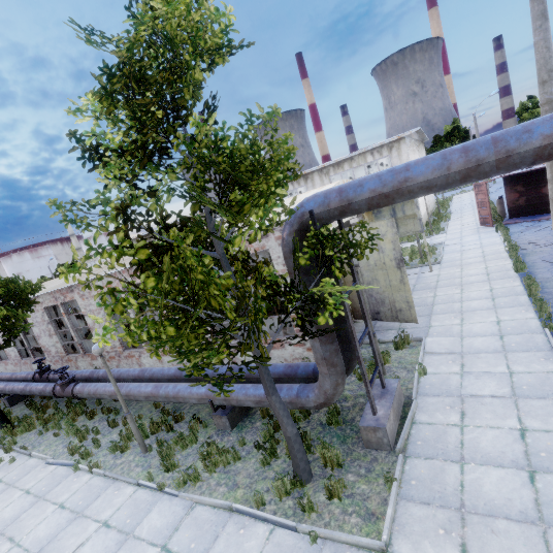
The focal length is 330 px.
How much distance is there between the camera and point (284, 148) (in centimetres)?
498

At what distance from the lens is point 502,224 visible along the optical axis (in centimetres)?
2125

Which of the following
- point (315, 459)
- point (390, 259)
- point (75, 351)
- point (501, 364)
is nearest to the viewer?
point (315, 459)

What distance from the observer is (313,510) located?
5.81 meters

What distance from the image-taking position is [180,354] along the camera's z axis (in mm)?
4526

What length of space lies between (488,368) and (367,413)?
3619 mm

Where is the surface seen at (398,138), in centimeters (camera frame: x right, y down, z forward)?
(1006, -1132, 2783)

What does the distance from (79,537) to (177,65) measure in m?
9.30

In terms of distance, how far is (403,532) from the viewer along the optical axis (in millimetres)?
5055

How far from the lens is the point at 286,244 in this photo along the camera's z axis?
6.43 meters

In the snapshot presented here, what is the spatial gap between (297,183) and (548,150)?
29.7 m

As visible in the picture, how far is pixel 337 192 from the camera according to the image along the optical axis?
5726 millimetres

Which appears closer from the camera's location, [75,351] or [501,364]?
[501,364]

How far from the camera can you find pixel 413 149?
102 ft

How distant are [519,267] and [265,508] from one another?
13390mm

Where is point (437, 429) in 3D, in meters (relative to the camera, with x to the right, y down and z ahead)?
(3.40, 3.24, 6.88)

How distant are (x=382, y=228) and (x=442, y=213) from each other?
1047 inches

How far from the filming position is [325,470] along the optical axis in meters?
6.70

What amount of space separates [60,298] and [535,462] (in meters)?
20.1

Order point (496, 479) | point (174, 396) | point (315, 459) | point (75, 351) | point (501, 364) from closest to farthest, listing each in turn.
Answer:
point (496, 479), point (315, 459), point (501, 364), point (174, 396), point (75, 351)

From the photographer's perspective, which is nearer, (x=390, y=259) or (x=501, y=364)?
(x=501, y=364)

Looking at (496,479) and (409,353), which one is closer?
(496,479)

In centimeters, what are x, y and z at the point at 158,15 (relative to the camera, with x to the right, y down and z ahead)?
(-160, -351, 458)
